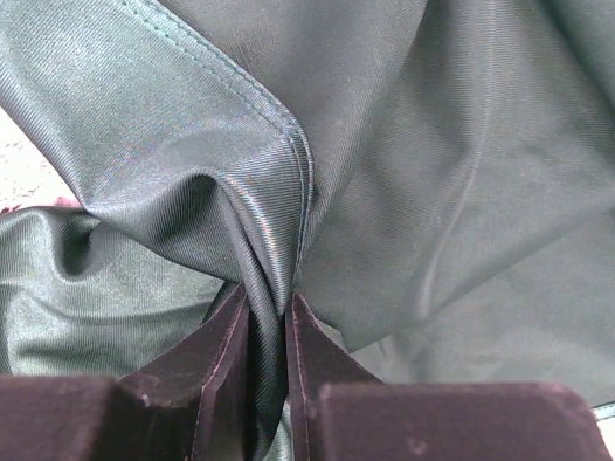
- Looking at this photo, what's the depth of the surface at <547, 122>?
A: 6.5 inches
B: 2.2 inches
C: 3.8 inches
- A
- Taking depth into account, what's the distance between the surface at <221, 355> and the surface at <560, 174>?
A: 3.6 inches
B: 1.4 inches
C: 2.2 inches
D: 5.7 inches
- D
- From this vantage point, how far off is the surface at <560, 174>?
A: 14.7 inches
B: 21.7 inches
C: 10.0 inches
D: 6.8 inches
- D
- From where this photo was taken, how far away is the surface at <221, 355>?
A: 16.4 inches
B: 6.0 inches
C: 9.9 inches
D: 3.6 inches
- D
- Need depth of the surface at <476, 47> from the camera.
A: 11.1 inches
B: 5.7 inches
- B
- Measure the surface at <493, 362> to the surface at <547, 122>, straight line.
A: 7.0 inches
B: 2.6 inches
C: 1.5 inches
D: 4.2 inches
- D
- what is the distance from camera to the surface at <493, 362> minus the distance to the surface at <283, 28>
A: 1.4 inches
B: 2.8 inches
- B
